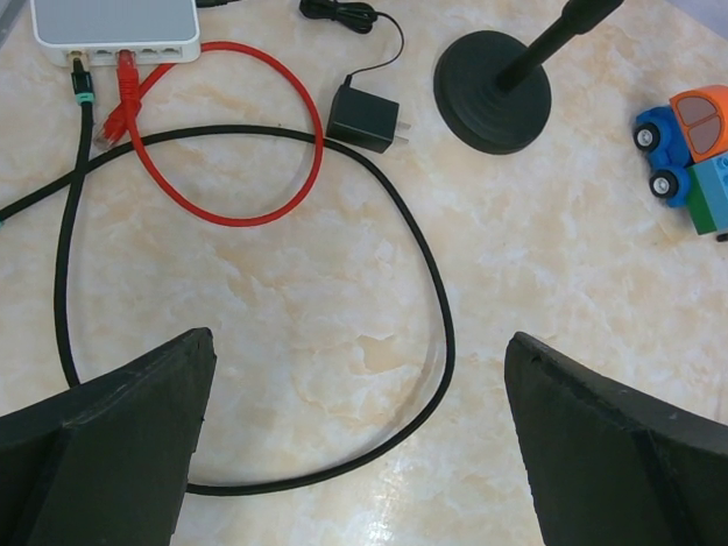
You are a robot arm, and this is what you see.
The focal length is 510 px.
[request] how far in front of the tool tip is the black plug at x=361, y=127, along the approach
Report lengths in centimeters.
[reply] 25 centimeters
